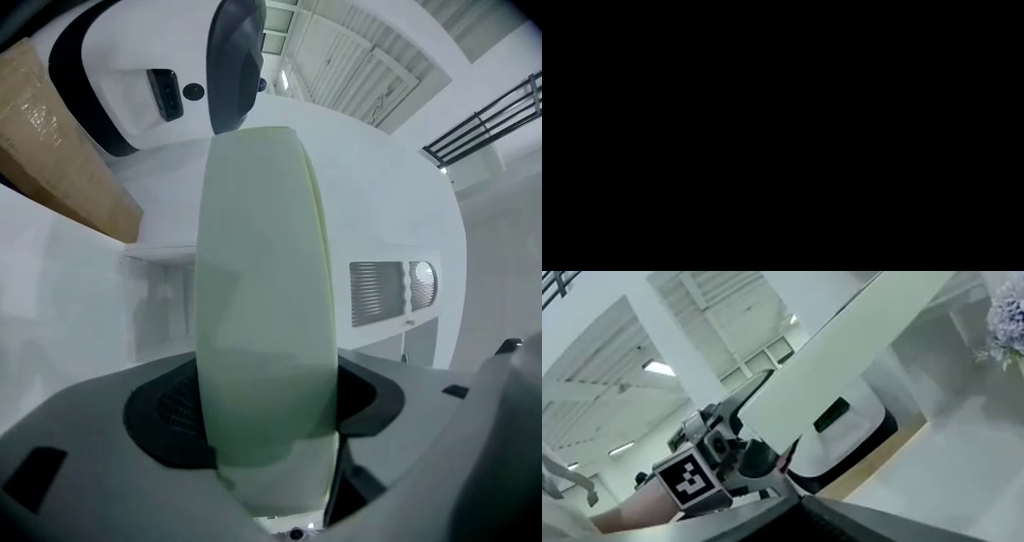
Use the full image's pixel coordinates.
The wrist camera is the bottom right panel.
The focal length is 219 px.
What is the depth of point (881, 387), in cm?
104.9
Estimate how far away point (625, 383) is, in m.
2.91
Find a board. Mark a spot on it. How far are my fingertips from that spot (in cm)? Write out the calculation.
Where the fingertips would meet: pixel (788, 495), depth ≈ 10.7 cm
Board: pixel (859, 325), depth ≈ 21.1 cm
Forward = object depth - fingertip depth = 21.1 - 10.7 = 10.4 cm
Right of the fingertips ≈ 6.5 cm
Down from the fingertips ≈ -12.0 cm
Total distance = √(forward² + right² + down²) = √(10.4² + 6.5² + (-12.0)²) = 17.2 cm
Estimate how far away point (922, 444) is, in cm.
44.3
